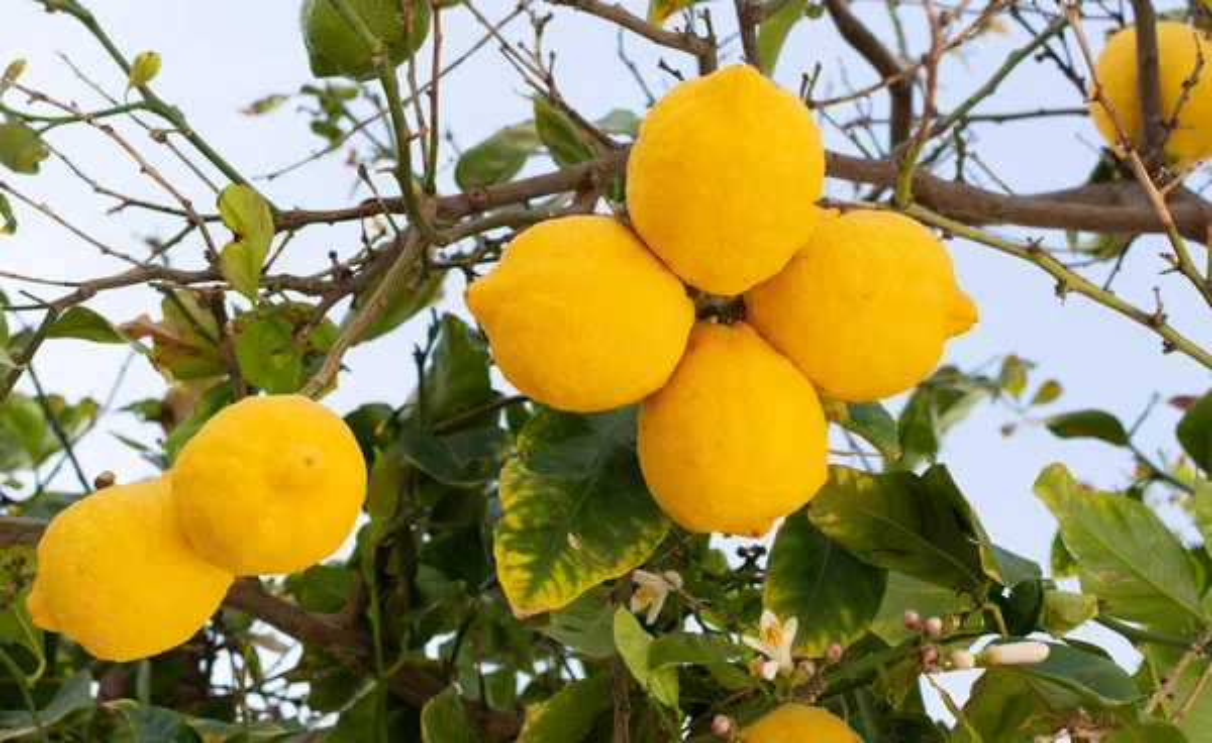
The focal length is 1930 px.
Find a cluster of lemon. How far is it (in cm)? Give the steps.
Position in the image: (724, 245)
Edges: (485, 330), (954, 277)
Size in the image = √((954 − 485)² + (330 − 277)²) = 472 px
Real size ≈ 16.8 cm
Distance = focal length × real size ÷ size in the image = 1930 × 16.8 ÷ 472 = 68.7 cm
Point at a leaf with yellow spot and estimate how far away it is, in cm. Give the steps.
Position in the image: (572, 509)
Edges: (536, 612), (609, 410)
Size in the image = √((609 − 536)² + (612 − 410)²) = 215 px
Real size ≈ 8.5 cm
Distance = focal length × real size ÷ size in the image = 1930 × 8.5 ÷ 215 = 76.3 cm
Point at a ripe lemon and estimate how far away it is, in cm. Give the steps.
Position in the image: (863, 305)
Edges: (756, 328), (958, 287)
Size in the image = √((958 − 756)² + (328 − 287)²) = 206 px
Real size ≈ 7.4 cm
Distance = focal length × real size ÷ size in the image = 1930 × 7.4 ÷ 206 = 69.3 cm
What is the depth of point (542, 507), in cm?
76.2
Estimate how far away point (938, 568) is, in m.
0.81
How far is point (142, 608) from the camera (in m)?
0.69
